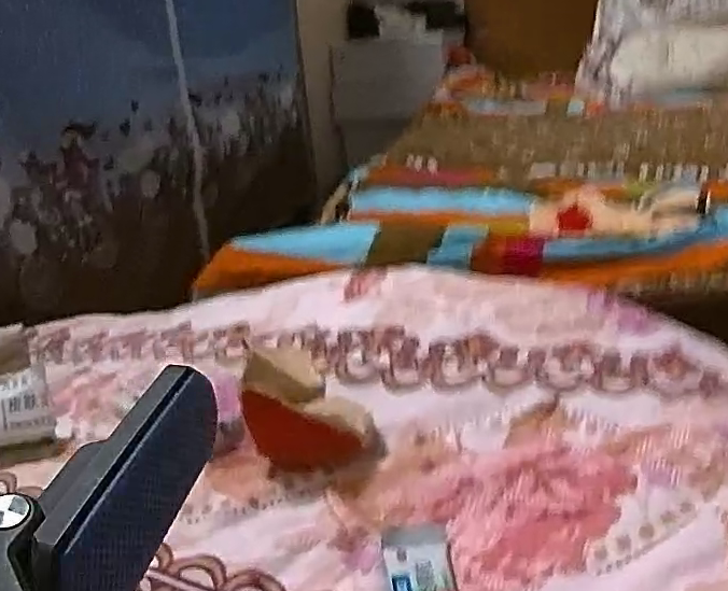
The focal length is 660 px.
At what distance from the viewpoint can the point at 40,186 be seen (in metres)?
0.993

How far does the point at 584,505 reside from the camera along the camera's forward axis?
0.719ft

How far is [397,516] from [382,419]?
6.2 centimetres

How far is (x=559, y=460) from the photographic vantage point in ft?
0.803

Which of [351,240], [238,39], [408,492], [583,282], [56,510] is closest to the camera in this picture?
[56,510]

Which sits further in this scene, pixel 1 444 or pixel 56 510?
pixel 1 444

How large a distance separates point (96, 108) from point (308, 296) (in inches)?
35.19

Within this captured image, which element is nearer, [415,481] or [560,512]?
[560,512]

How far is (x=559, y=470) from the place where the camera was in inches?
9.43

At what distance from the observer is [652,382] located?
0.902 ft

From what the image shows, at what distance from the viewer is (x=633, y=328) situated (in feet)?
1.050

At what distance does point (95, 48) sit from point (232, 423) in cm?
101.0

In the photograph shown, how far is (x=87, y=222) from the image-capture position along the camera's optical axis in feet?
3.613

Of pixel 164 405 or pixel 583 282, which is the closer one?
pixel 164 405

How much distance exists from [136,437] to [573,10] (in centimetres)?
256.1

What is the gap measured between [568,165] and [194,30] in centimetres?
86.9

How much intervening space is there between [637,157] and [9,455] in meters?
1.176

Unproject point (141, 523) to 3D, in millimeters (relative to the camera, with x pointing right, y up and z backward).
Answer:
(-33, -34, -90)

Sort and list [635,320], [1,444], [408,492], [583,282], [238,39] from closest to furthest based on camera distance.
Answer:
[408,492] < [1,444] < [635,320] < [583,282] < [238,39]

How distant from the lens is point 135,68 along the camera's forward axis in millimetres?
1188

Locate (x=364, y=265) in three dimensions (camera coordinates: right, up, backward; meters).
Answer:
(0.001, 0.032, -0.706)

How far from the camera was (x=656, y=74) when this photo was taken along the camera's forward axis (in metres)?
1.734

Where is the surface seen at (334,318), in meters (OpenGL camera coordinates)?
(-0.017, -0.013, -0.370)
